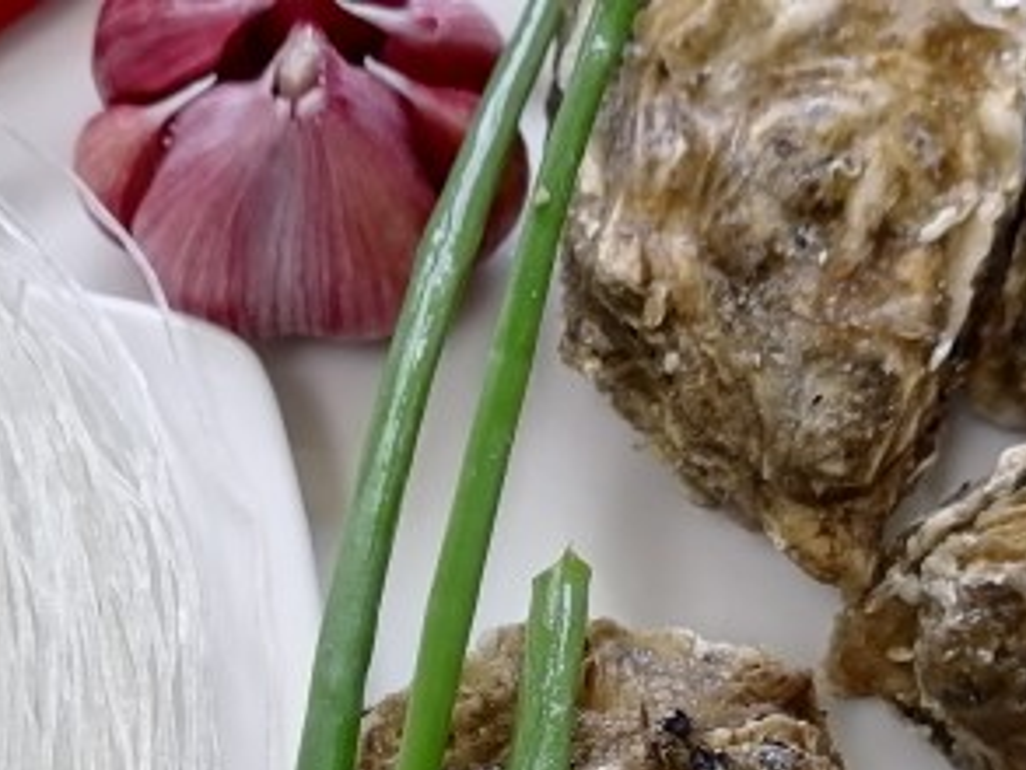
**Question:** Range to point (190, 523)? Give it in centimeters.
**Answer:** 41 cm.

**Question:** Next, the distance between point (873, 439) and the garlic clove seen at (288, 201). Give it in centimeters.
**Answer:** 7 cm.

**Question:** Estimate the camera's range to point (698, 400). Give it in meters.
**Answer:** 0.39 m.

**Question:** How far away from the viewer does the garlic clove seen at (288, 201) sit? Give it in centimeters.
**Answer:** 40 cm.

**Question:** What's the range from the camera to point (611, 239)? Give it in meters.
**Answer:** 0.39 m.

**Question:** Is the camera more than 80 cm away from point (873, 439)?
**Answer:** No.

